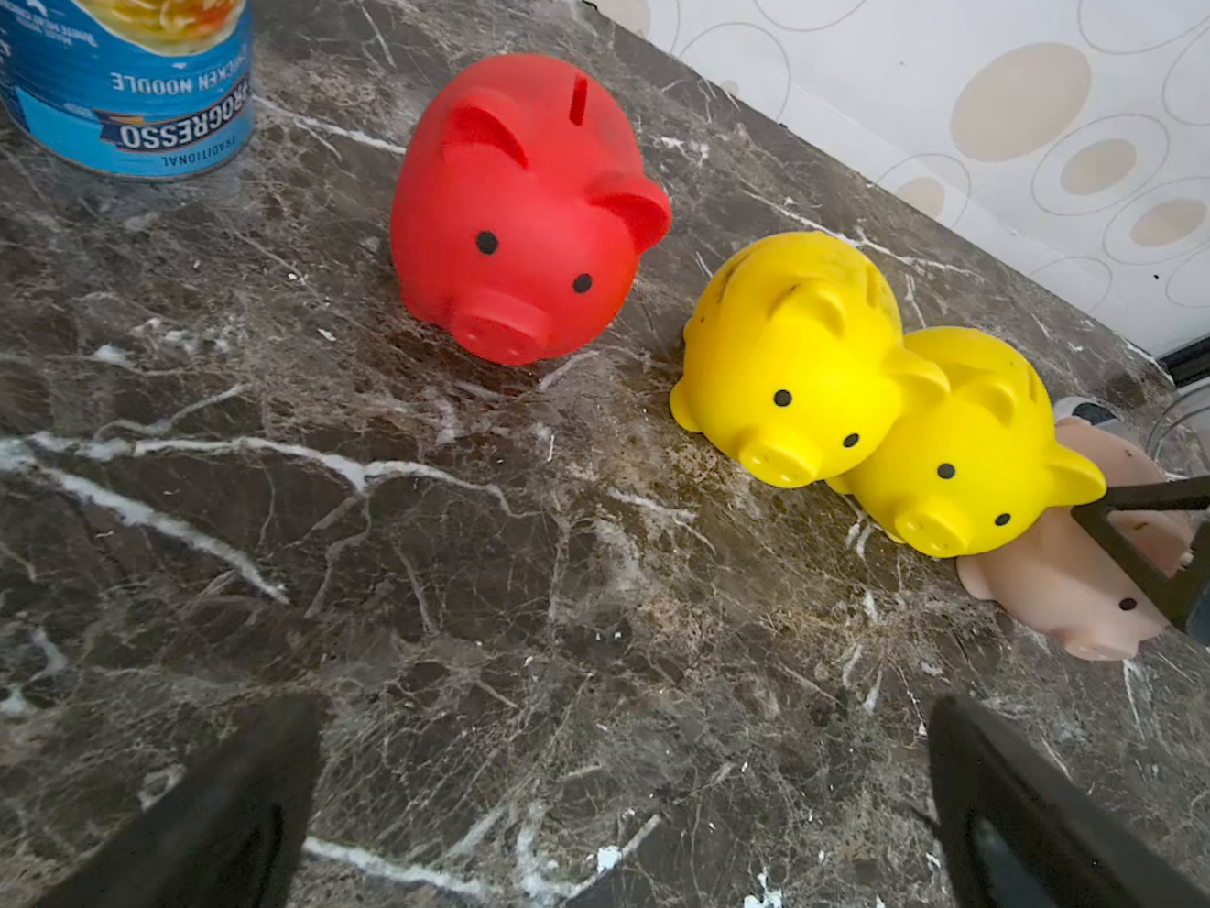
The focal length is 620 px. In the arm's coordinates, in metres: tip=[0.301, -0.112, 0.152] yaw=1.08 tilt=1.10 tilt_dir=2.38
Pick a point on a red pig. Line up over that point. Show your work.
Red pig: pixel (521, 213)
Where the gripper would land: (412, 767)
Offset right in the image ≈ -0.010 m, after correcting for the viewing angle (in raw pixels, the point is right of the landing spot)
Offset up in the image ≈ 0.148 m
Image right, in the arm's axes = (cos(yaw), sin(yaw)) = (cos(1.08), sin(1.08)) = (0.471, 0.882)
Image up, in the arm's axes = (-sin(yaw), cos(yaw)) = (-0.882, 0.471)
Move = offset right · image right + offset up · image up = -0.010 · (0.471, 0.882) + 0.148 · (-0.882, 0.471) = (-0.135, 0.061) m
Target = tip + move = (0.301, -0.112) + (-0.135, 0.061) = (0.166, -0.051) m
Length of the move = √((-0.135)² + 0.061²) = 0.148 m
Lined up already (within 0.02 m)? 0.148 ≥ 0.02, so no
